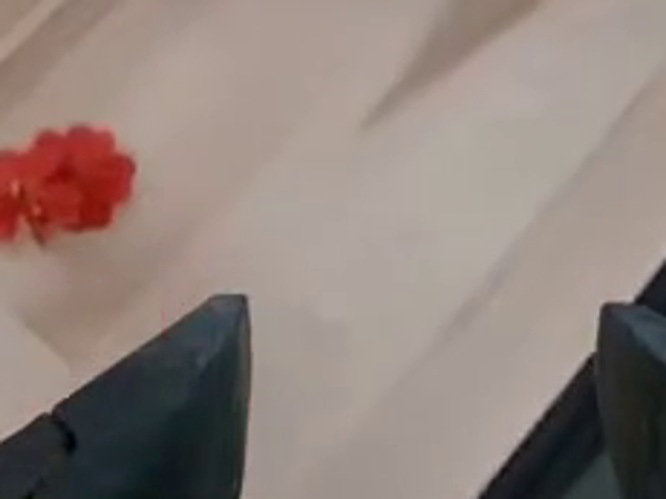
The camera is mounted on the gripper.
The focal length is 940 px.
Which one is more in the foreground, the spot at pixel (211,405) or the spot at pixel (168,278)?
Answer: the spot at pixel (211,405)
distance from camera to the loose red bloom at (50,186)?
Answer: 12.2 inches
Under 2.3 inches from the camera, the spot at pixel (220,324)? (yes/no)
Answer: no
